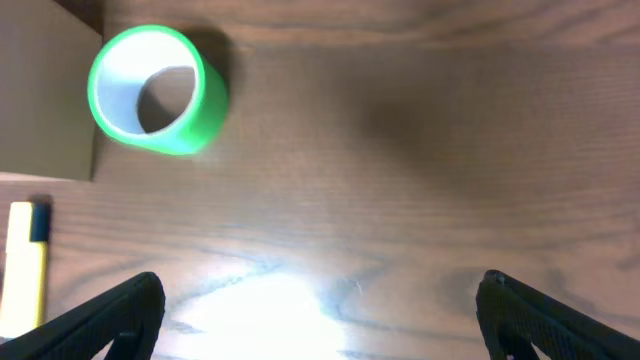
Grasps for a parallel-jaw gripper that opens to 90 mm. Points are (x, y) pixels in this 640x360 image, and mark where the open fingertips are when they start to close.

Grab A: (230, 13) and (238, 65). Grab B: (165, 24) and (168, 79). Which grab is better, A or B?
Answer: B

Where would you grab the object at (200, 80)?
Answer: [[184, 73], [205, 41]]

